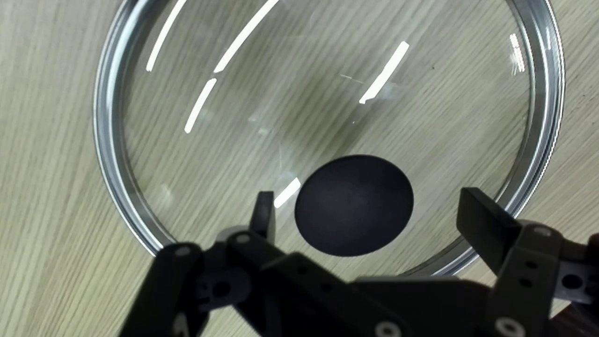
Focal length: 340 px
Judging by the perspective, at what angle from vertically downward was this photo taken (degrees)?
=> 29
